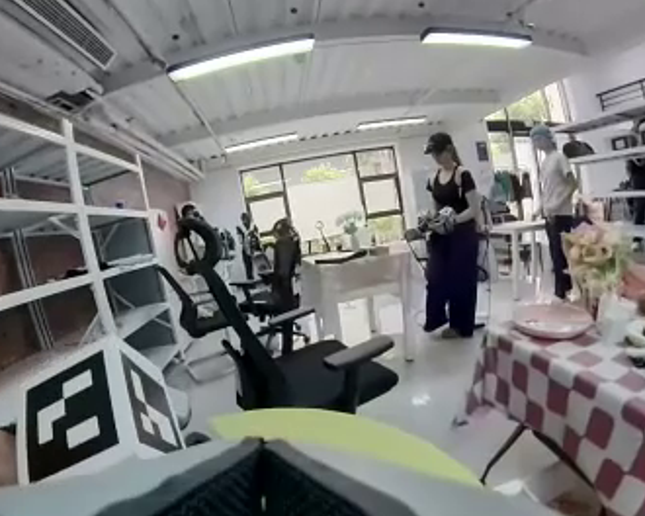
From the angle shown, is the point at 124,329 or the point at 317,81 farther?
the point at 317,81

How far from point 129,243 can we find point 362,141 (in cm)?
427.3

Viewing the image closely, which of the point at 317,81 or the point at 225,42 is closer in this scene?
the point at 225,42

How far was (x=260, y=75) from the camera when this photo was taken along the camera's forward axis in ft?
10.54

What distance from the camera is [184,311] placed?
221.6 cm

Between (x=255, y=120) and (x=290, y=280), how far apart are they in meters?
2.87

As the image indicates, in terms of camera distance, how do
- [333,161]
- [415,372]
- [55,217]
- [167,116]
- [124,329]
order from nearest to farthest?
1. [55,217]
2. [124,329]
3. [415,372]
4. [167,116]
5. [333,161]

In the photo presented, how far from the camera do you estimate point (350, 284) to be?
1.87 metres

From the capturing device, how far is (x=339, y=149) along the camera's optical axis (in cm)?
523.5

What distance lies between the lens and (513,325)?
852 mm

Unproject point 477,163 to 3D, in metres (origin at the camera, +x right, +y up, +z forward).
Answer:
(3.198, 1.949, 5.946)

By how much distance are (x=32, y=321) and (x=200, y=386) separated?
4.427 feet

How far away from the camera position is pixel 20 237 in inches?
52.87

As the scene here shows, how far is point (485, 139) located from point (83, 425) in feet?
23.66

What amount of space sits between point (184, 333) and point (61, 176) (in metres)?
1.92

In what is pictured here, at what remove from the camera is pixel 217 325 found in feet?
7.01

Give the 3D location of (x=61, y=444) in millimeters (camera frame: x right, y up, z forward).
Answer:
(-107, -78, 80)

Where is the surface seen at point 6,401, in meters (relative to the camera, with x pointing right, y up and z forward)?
(-1.316, -0.589, 0.727)

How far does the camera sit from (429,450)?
1.190 ft

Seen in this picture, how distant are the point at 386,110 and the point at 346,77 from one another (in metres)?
1.10

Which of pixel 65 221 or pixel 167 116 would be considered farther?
pixel 167 116

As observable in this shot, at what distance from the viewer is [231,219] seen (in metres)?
4.99

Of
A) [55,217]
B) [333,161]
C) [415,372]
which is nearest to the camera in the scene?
[55,217]
